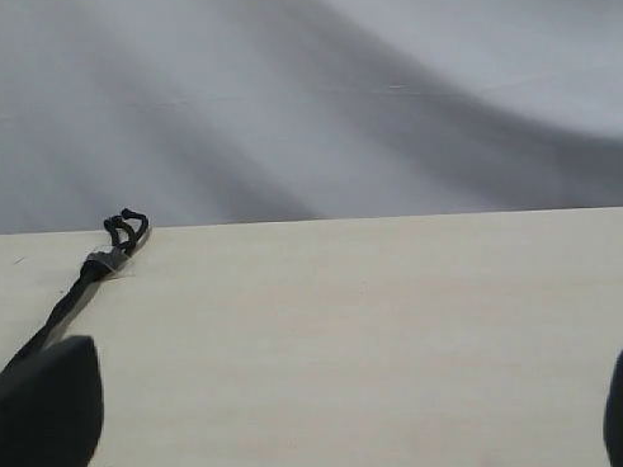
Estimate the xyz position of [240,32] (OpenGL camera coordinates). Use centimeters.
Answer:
(-10.4, 29.5, -92.5)

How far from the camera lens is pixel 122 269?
67.5 cm

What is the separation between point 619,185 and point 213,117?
0.618 m

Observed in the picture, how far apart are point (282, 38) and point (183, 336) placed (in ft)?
1.745

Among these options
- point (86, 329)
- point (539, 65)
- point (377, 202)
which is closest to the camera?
point (86, 329)

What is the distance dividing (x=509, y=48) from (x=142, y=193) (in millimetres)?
636

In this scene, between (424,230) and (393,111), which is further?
(393,111)

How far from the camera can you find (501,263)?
589mm

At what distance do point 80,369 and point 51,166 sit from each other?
3.565 feet

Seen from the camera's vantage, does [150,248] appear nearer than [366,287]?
No

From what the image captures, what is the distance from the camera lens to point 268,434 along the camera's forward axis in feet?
1.366

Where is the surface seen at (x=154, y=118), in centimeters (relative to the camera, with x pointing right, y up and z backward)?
(-25.3, 18.5, -102.1)

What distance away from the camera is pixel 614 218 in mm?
649

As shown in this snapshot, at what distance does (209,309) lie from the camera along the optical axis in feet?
1.887

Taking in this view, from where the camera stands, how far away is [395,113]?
3.016 feet

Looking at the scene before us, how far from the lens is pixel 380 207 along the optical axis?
0.993 meters

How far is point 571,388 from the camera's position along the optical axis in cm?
42.0
